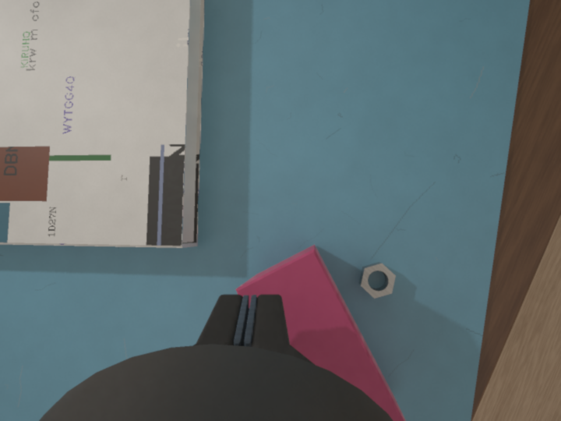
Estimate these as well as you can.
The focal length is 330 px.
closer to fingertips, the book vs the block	The block.
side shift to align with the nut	Right 6.6 centimetres.
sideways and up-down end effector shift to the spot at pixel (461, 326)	Right 10.6 centimetres and down 3.3 centimetres.
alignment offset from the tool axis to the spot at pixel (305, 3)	Right 2.6 centimetres and up 13.9 centimetres.
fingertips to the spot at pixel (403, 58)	16.3 centimetres.
